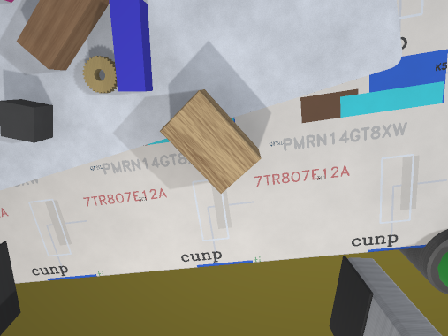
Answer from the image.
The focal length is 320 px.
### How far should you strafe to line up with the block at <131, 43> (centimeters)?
Left 7.8 centimeters

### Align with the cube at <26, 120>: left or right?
Left

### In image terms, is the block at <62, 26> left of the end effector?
Yes

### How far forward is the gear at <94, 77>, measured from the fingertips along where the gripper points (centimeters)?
30.8 centimeters

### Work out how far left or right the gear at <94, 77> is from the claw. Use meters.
Left 0.127 meters

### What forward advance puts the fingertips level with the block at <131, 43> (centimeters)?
28.7 centimeters

